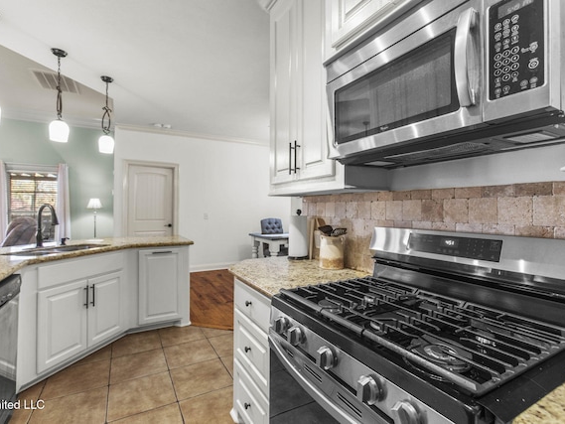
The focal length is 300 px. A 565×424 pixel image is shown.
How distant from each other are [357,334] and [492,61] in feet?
2.57

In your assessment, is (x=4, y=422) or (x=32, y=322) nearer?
(x=4, y=422)

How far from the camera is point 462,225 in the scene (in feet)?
3.98

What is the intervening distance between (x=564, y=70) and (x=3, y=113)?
657 cm

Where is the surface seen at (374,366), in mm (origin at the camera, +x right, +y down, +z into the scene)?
(222, 373, 720)

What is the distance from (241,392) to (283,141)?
4.74 feet

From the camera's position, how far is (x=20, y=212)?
4.91 metres

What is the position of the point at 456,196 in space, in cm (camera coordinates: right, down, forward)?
(72, -7, 124)

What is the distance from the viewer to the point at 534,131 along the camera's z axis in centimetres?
81

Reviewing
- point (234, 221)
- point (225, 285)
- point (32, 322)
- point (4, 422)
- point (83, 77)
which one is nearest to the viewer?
point (4, 422)

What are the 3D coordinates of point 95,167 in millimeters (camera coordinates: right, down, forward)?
(-3468, -829, 5402)

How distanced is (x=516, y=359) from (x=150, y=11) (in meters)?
2.68

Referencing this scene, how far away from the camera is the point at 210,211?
571 centimetres

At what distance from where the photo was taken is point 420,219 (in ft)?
4.53

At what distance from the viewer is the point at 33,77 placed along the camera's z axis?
3444 millimetres

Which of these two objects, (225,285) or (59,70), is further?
(225,285)

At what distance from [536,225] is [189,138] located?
17.6 feet

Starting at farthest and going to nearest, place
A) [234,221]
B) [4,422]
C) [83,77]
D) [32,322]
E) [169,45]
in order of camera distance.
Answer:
[234,221]
[83,77]
[169,45]
[32,322]
[4,422]

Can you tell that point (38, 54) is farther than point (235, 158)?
No

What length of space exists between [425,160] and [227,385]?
1917mm

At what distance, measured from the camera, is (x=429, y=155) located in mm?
1175

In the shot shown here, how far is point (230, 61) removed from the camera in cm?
285

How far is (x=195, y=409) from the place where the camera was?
1821 millimetres
